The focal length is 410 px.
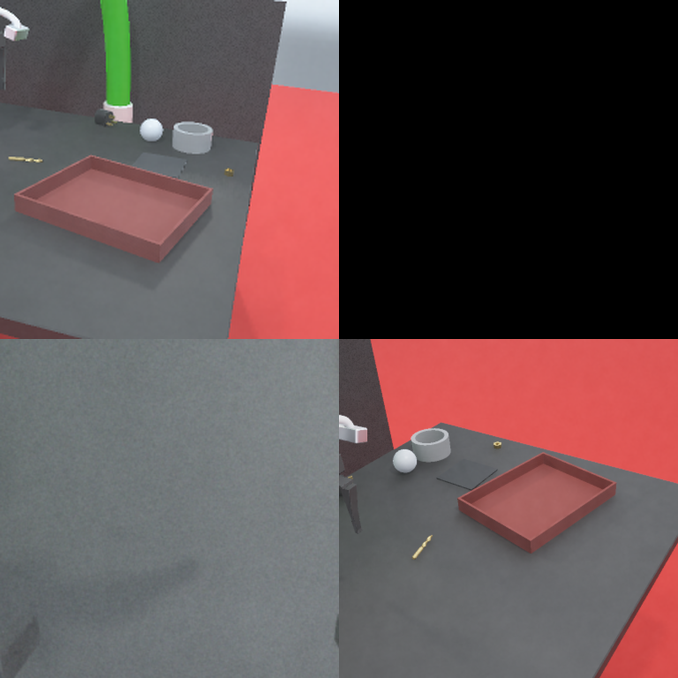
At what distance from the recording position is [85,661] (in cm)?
27.2

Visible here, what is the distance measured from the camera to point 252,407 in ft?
0.749

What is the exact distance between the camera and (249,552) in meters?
0.245

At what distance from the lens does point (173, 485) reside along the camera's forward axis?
24.1 cm

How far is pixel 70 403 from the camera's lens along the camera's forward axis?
0.780 ft
